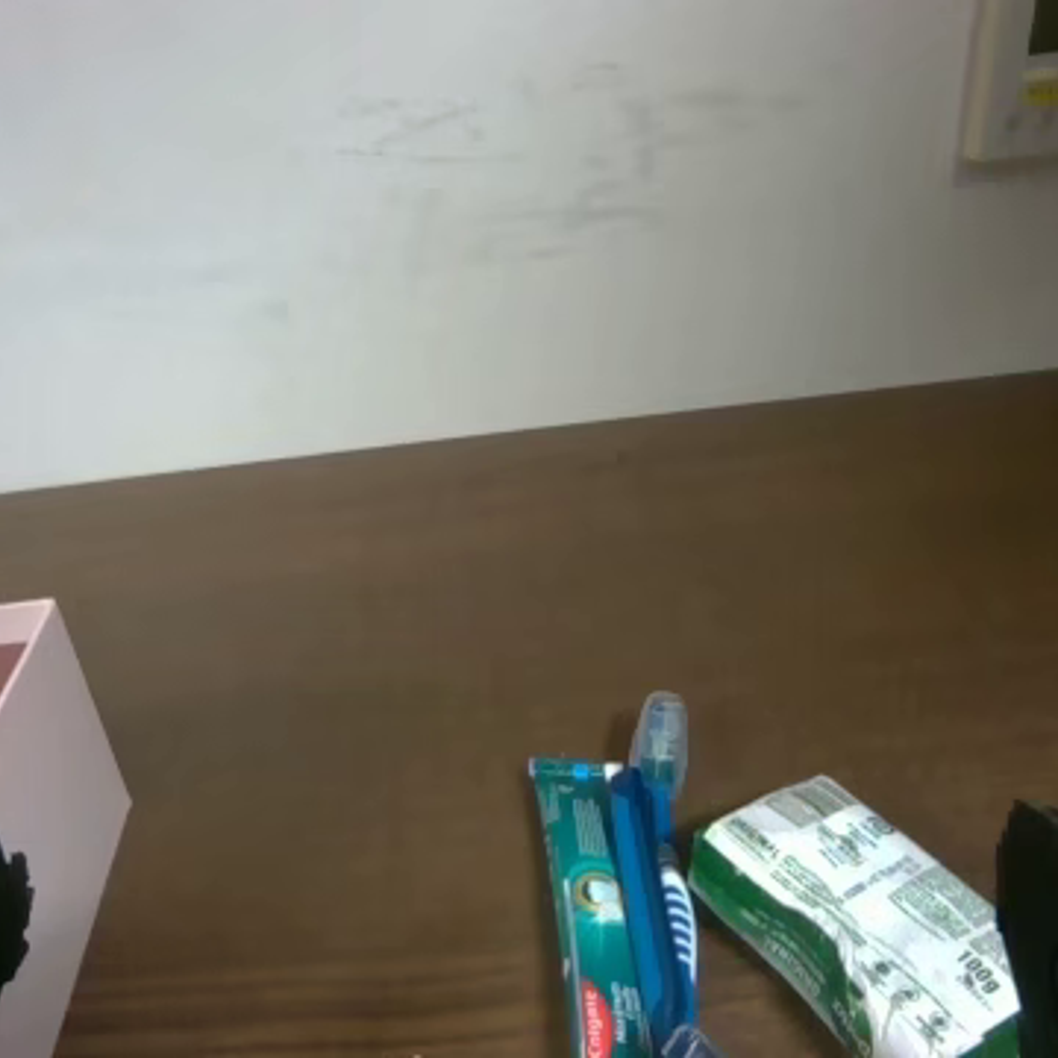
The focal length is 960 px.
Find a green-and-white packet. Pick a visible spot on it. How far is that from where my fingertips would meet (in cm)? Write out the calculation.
Where the fingertips would meet: pixel (466, 876), depth ≈ 9.5 cm
Green-and-white packet: pixel (871, 927), depth ≈ 24.4 cm
Forward = object depth - fingertip depth = 24.4 - 9.5 = 14.9 cm
Right of the fingertips ≈ 10.4 cm
Down from the fingertips ≈ 6.9 cm
Straight-line distance = sqrt(forward^2 + right^2 + down^2) = sqrt(14.9^2 + 10.4^2 + 6.9^2) = 19.4 cm
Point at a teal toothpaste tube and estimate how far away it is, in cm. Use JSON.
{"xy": [571, 780], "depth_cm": 32.9}
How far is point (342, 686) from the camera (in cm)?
41.0
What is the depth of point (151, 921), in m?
0.31
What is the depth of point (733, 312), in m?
0.60
